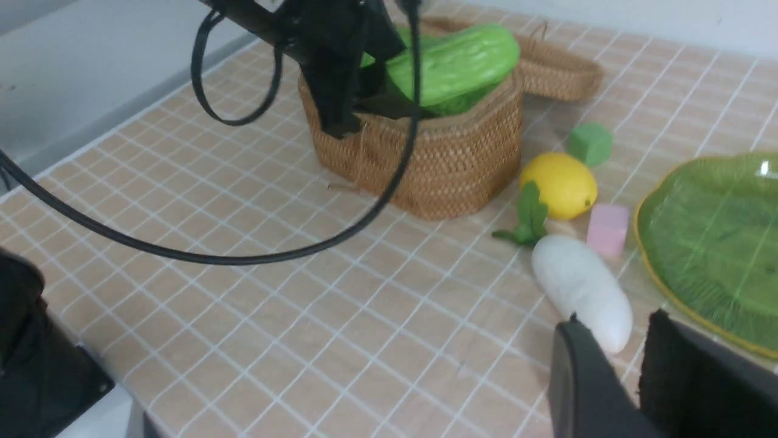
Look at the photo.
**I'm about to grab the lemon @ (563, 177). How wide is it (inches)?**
Approximately 3.0 in

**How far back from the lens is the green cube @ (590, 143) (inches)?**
Approximately 25.0 in

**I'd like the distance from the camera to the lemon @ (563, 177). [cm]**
Approximately 57.0 cm

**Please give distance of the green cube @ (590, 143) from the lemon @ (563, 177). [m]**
Approximately 0.094 m

